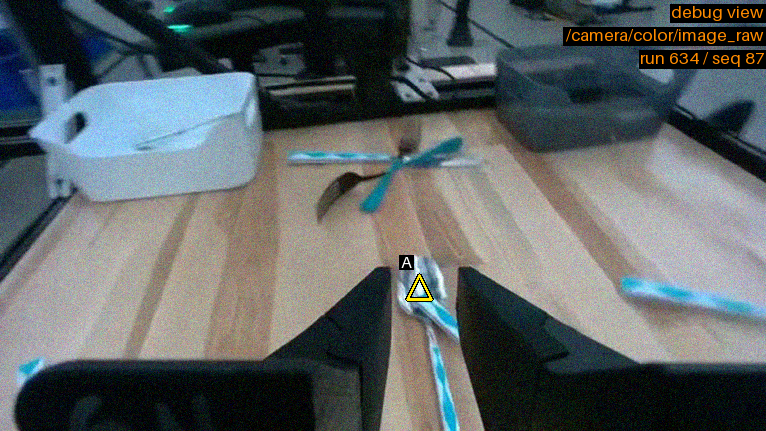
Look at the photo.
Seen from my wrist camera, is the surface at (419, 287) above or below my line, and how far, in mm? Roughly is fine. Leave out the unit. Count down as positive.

94

